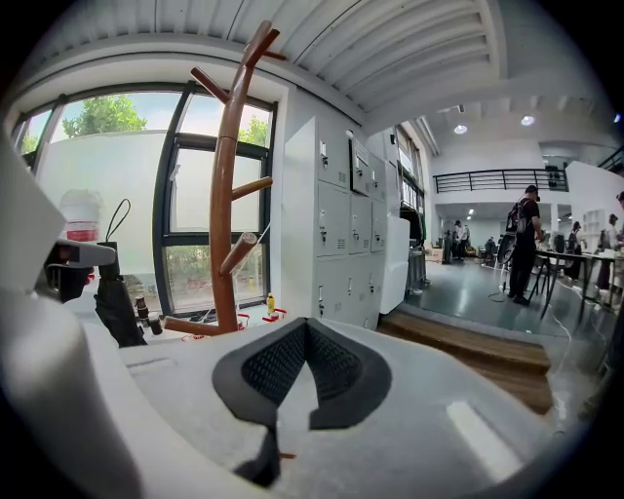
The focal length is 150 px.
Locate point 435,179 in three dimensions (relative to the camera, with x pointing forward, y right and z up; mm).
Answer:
(4950, 5456, 2934)

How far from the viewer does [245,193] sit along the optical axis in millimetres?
219

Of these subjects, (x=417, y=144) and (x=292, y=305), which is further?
(x=417, y=144)

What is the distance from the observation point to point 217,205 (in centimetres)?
18.3

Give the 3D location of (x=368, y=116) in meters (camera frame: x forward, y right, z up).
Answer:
(1.655, 0.848, 1.914)

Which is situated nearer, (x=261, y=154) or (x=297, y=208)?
(x=297, y=208)

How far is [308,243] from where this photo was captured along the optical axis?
0.840 metres

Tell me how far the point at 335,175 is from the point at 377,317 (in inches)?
54.58

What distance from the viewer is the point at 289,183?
1020mm

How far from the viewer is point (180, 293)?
979 mm

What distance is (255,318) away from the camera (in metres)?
1.132

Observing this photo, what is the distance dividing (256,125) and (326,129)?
93.2 centimetres

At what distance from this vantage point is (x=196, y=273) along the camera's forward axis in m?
1.062

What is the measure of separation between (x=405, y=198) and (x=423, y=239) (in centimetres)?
148.7

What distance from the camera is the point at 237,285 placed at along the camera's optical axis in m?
1.317

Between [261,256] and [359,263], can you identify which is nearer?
[359,263]

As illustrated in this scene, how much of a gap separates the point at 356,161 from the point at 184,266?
62.13 inches

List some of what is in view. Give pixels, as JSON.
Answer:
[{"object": "umbrella", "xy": [117, 309]}]
